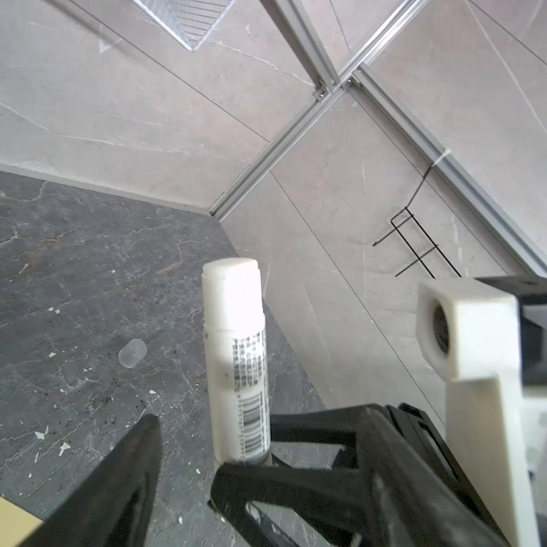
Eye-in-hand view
The white glue stick near column 239, row 369 lies at roughly 0.118 metres from the camera.
Measured sideways from the fingers, the position of the white glue stick near column 239, row 369 is 0.007 metres left.
